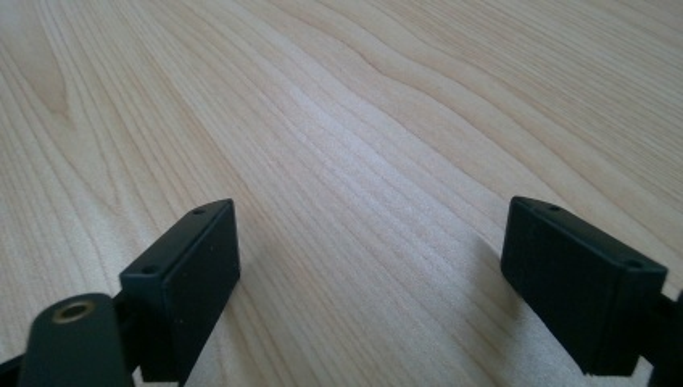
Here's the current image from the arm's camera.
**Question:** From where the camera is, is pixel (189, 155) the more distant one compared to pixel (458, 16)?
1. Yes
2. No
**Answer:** 2.

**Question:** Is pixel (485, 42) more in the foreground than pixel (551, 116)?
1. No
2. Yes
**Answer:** 1.

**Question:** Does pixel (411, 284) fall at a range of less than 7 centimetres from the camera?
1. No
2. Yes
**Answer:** 1.

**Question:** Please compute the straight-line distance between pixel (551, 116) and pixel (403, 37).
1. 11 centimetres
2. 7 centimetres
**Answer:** 2.

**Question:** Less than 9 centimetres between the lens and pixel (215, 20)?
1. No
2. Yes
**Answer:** 1.

